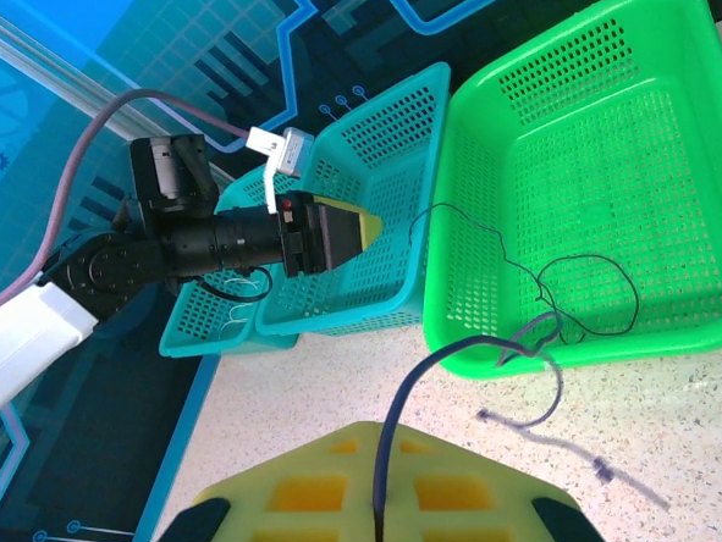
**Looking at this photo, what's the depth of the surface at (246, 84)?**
73.9 centimeters or so.

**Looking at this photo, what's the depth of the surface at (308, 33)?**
62.6 centimeters or so.

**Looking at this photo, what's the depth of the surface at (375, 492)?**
6.5 centimeters or so.

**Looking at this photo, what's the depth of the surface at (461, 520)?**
5.9 centimeters or so.

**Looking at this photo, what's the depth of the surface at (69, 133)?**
80.8 centimeters or so.

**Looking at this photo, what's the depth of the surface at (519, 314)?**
47.4 centimeters or so.

